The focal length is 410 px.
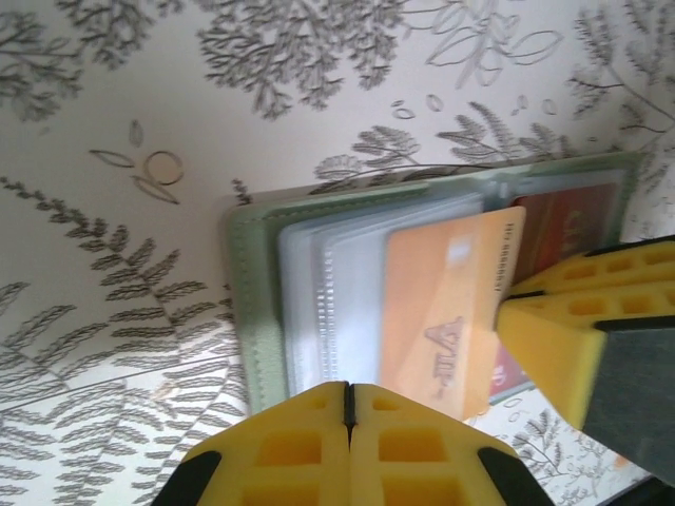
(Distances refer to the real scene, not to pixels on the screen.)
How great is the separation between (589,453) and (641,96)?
224 millimetres

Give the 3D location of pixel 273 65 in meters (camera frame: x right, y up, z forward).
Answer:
(-0.015, 0.041, 0.090)

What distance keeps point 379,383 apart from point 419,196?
0.196 ft

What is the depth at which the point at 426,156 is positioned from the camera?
0.118 metres

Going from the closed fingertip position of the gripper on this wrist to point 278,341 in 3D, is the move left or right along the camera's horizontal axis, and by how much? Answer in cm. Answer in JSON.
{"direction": "left", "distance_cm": 1.9}

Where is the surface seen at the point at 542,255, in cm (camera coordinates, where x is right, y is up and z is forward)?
(7.4, -0.1, 15.0)

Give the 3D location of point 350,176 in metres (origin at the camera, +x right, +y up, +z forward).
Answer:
(0.003, 0.020, 0.109)

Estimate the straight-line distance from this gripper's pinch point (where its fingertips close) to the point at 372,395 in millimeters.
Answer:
13

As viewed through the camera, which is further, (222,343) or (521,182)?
(521,182)

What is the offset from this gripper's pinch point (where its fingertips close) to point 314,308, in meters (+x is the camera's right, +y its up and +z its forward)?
(-0.009, 0.020, 0.017)

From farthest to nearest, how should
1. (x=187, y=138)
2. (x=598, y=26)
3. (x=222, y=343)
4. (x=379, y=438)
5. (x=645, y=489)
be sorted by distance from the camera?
(x=645, y=489) → (x=598, y=26) → (x=222, y=343) → (x=187, y=138) → (x=379, y=438)

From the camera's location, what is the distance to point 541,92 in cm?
12.9

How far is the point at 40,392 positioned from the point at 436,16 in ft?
0.429

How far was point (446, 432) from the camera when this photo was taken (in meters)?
0.068

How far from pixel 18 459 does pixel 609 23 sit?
20.7 centimetres

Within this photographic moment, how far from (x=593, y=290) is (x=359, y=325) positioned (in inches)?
2.94

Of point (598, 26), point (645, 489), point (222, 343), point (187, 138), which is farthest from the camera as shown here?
point (645, 489)

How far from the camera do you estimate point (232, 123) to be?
90 mm

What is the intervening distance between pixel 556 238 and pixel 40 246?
157 millimetres

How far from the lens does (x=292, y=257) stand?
0.105 meters

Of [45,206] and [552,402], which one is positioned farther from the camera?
[552,402]

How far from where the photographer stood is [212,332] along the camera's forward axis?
4.21 inches

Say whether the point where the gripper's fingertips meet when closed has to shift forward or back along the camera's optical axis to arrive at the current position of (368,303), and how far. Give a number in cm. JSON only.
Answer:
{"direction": "forward", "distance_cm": 2.4}

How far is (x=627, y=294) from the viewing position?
4.65 inches

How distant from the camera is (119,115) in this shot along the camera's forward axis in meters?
0.080

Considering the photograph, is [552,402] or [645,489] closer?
[552,402]

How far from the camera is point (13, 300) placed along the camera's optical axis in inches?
3.28
